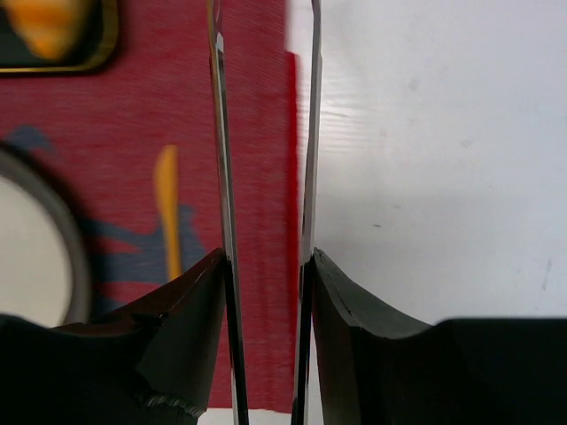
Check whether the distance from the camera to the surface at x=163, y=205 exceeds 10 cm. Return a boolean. true
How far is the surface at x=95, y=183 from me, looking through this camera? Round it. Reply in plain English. Maybe 28 cm.
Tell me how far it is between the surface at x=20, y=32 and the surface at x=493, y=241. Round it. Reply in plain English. About 40 cm.
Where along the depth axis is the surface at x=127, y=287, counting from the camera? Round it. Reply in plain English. 29 cm from the camera.
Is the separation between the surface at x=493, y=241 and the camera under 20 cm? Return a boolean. false
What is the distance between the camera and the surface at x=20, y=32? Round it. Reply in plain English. Roughly 25 cm from the viewpoint.
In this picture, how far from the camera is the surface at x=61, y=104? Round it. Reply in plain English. Close to 27 cm.
